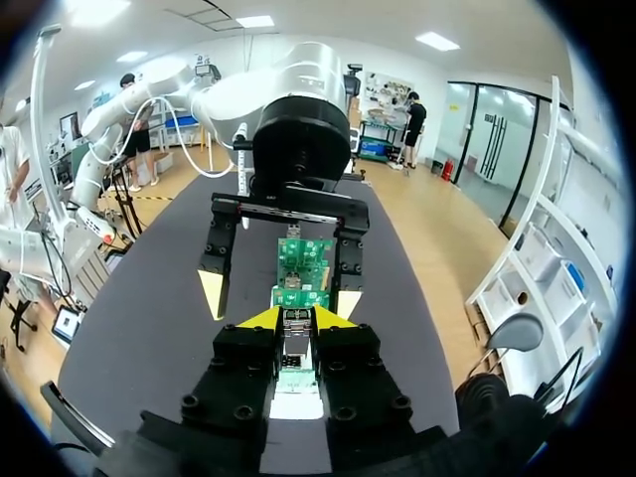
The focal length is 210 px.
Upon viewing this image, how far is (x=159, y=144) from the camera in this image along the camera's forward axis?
3197 mm

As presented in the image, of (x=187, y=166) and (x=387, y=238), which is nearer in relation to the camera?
(x=387, y=238)

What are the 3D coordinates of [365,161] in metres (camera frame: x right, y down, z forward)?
(1.073, -1.267, 3.504)

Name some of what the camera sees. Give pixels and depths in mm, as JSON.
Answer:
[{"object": "green network card", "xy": [302, 266], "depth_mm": 275}, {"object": "module", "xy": [294, 335], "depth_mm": 129}]

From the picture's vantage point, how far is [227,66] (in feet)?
9.31

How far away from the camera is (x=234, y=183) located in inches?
27.47

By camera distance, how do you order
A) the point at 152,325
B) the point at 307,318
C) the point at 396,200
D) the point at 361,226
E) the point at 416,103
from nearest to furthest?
the point at 307,318 → the point at 361,226 → the point at 152,325 → the point at 396,200 → the point at 416,103

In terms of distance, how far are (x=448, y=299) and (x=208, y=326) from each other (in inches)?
61.42

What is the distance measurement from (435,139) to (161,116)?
591.5 centimetres

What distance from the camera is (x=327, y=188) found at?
0.563 ft

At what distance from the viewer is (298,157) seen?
0.447 ft

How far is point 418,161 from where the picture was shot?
13.141 feet

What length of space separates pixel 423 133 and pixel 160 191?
15.965 feet

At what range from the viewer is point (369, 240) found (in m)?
0.50

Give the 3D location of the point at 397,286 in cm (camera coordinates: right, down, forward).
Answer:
(18.6, 10.9, 38.2)

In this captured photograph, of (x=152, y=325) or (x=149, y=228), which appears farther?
(x=149, y=228)

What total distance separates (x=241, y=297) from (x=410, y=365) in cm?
30.3

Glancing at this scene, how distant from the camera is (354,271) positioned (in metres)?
0.16
